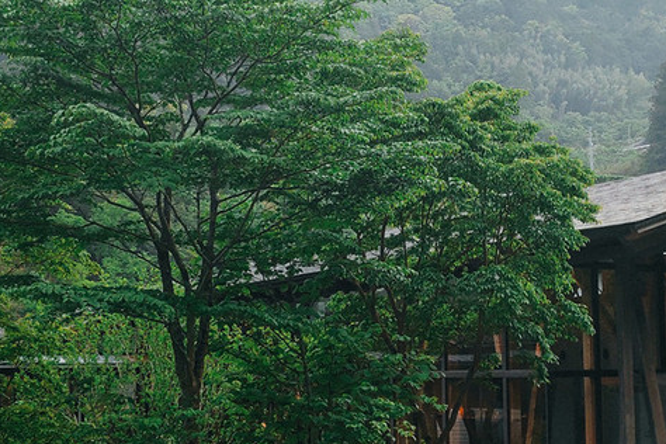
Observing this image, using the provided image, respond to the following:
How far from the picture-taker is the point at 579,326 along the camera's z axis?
15.3 meters

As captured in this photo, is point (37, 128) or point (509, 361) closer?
point (37, 128)

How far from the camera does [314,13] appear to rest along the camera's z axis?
1037 cm

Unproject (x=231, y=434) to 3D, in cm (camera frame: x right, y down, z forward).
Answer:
(-114, 240, 1111)

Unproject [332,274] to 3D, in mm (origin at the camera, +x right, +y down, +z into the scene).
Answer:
(-1, 636, 11879)

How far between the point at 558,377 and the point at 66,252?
982cm

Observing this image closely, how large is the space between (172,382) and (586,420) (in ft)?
28.6

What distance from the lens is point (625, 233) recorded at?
15.0 meters

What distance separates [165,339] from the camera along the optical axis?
42.8 feet

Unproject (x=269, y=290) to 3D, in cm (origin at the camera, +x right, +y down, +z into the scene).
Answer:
(-89, 97, 1409)

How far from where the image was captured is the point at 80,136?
968cm

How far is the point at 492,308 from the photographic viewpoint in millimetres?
12605

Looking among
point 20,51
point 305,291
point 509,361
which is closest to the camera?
point 20,51

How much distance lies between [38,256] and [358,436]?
4832 mm

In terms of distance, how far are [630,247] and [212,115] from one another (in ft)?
26.8

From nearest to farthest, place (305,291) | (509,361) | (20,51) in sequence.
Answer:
(20,51), (305,291), (509,361)

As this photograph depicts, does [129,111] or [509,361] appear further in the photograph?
[509,361]

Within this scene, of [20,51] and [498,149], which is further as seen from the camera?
[498,149]

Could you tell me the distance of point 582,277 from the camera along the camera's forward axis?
1786 centimetres

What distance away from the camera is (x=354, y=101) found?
1002cm

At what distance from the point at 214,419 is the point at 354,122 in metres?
3.89

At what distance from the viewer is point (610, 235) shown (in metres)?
15.2

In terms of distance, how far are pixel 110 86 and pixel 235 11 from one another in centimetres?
188
